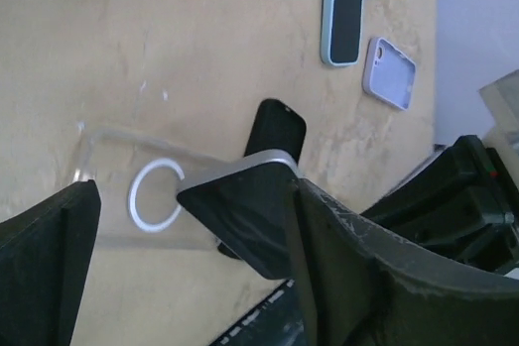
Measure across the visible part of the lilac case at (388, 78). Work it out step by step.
True size ≈ 7.8 cm
Opposite edges: (384, 101), (394, 46)
Apparent size = sqrt((394 - 384)^2 + (101 - 46)^2) = 56 px
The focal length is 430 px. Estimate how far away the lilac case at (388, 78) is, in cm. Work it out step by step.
Depth = focal length * true size / apparent size = 430 * 7.8 / 56 = 59.9 cm
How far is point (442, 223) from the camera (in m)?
0.249
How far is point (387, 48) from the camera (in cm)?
58.5
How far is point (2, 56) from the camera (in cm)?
23.2
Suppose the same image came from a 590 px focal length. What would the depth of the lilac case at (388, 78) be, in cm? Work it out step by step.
Depth = focal length * true size / apparent size = 590 * 7.8 / 56 = 82.2 cm
